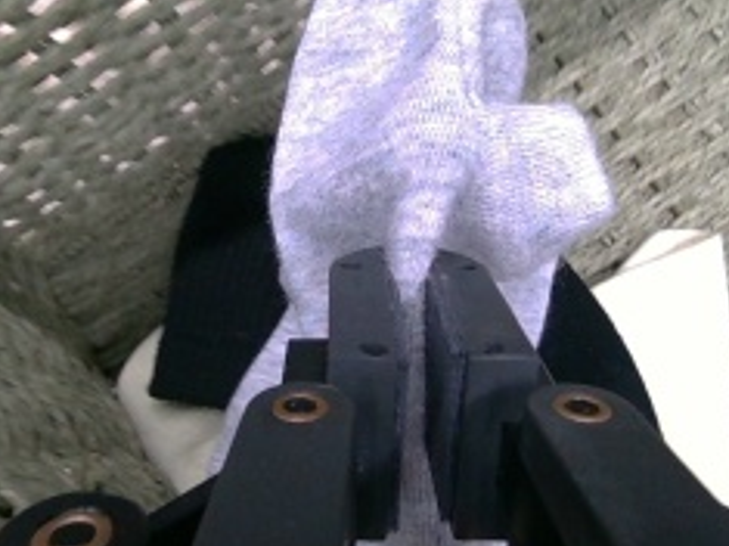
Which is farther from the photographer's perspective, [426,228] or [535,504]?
[426,228]

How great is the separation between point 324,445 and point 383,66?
0.074 meters

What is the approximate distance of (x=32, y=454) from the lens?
0.135 metres

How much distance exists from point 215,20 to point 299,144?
7.0cm

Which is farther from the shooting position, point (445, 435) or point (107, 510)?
point (445, 435)

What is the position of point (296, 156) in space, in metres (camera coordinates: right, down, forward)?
(-0.012, -0.020, 0.120)

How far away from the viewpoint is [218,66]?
0.619ft

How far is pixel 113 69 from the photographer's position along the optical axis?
0.537 ft

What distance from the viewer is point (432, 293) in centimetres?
10.1

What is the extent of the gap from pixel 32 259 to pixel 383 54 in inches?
5.57

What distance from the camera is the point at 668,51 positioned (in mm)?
232

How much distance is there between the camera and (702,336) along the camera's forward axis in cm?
19.7

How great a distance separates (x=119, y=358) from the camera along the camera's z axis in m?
0.214

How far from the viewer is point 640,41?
0.232 metres

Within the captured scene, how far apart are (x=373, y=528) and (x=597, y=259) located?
15.6 cm

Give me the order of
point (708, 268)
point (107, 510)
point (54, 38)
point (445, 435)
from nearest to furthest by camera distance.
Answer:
point (107, 510) < point (445, 435) < point (54, 38) < point (708, 268)

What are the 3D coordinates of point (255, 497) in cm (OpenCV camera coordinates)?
(-1.0, 2.1, 6.1)

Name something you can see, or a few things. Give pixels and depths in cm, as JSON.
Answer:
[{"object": "white cloth", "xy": [680, 327], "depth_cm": 19.7}, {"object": "pale grey sock", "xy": [429, 138], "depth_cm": 11.3}]
